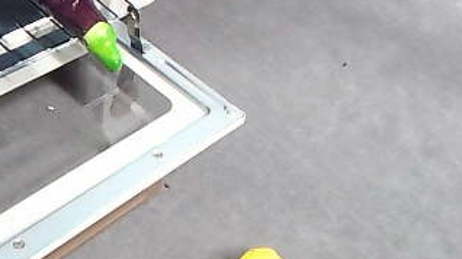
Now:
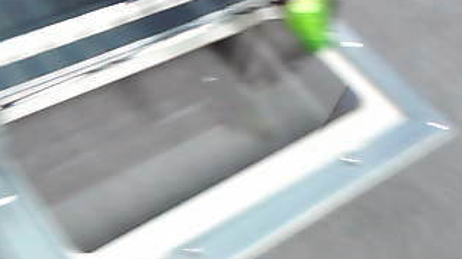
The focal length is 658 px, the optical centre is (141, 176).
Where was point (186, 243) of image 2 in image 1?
[15, 236]
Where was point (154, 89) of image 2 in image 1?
[3, 121]
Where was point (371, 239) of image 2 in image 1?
[195, 216]
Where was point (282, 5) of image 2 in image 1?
[77, 35]
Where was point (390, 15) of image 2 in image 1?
[211, 33]
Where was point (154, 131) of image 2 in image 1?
[3, 156]
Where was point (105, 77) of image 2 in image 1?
out of view
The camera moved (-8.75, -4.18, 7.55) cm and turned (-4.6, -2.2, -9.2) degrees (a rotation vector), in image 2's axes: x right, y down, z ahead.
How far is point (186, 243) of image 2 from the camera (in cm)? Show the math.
Same point in image 1: (15, 236)
Lens distortion: small
Corrected for the turn = (15, 236) rotated by (4.6, 2.2, 9.2) degrees = (38, 164)
Parallax in x = 38 - 186 = -148 px
Pixels from centre = 38 - 141 = -103 px
Depth = (focal length * move right - pixels from centre * move ahead) / parallax = (658 * (-8.75) - (-103) * 7.55) / (-148) = (-5757.5 - (-777.65)) / (-148) = -4979.85 / (-148) = 33.6 cm
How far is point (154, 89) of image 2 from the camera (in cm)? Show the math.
Same point in image 1: (3, 121)
Lens distortion: small
Corrected for the turn = (3, 121) rotated by (4.6, 2.2, 9.2) degrees = (43, 49)
Parallax in x = 43 - 154 = -111 px
Pixels from centre = 43 - 141 = -98 px
Depth = (focal length * move right - pixels from centre * move ahead) / parallax = (658 * (-8.75) - (-98) * 7.55) / (-111) = (-5757.5 - (-739.9)) / (-111) = -5017.6 / (-111) = 45.2 cm
